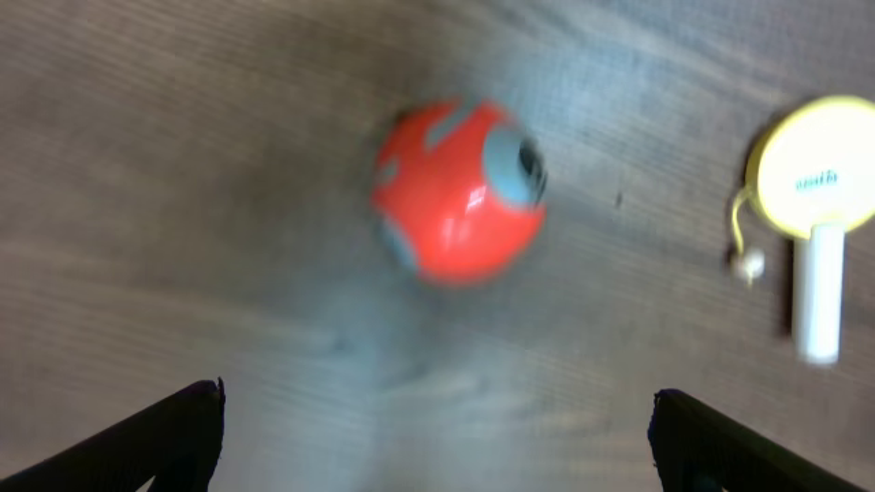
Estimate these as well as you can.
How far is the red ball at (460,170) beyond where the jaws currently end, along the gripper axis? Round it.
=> about 2 inches
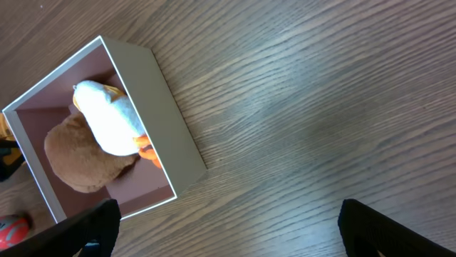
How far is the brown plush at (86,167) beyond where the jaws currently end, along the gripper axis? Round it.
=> about 7 inches
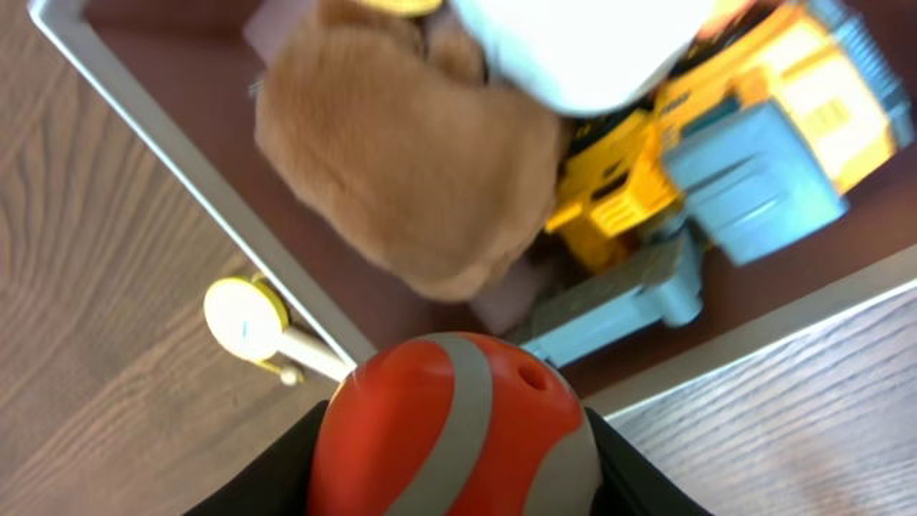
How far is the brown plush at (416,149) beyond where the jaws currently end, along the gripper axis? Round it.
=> about 2 inches
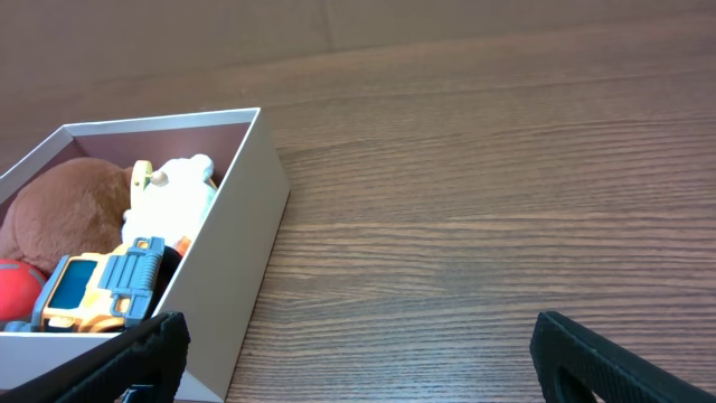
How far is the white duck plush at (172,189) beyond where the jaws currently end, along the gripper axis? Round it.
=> about 7 inches
